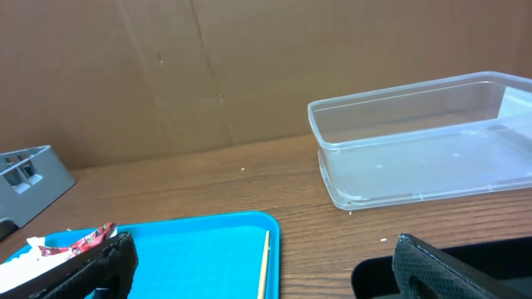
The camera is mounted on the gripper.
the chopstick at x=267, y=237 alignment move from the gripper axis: right by 0.3 cm, down by 18.0 cm
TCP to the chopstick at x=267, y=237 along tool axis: 19.9 cm
